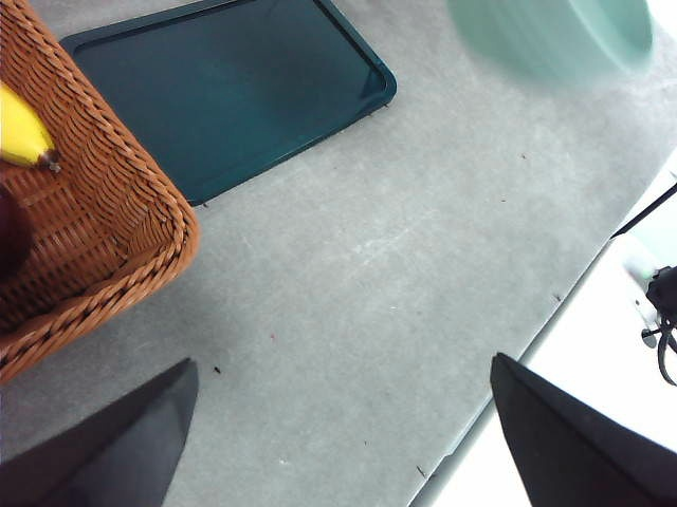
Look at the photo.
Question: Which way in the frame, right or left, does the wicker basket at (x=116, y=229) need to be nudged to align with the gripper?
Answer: Right

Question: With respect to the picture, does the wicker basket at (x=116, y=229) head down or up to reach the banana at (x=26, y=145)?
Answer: Up

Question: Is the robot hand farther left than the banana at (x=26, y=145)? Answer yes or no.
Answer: No

